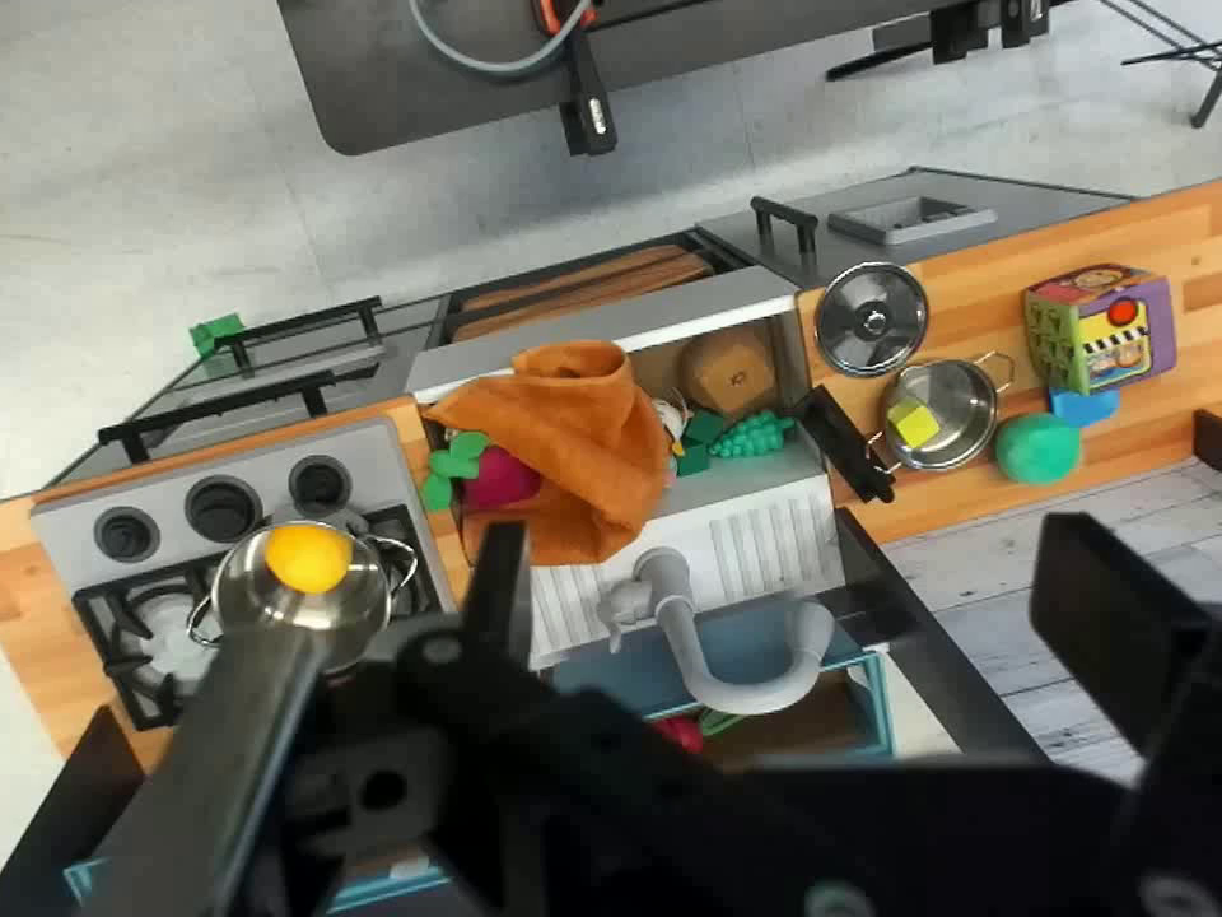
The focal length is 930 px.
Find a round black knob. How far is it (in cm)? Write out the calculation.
Position in the image: (225, 513)
Endpoints: (187, 511), (259, 511)
Apparent size = 259 − 187 = 72 px
Physical size ≈ 5.5 cm
Depth = focal length × physical size / apparent size = 930 × 5.5 / 72 = 71.0 cm
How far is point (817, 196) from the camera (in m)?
1.225
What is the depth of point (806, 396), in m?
0.789
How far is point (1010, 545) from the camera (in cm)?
78.4
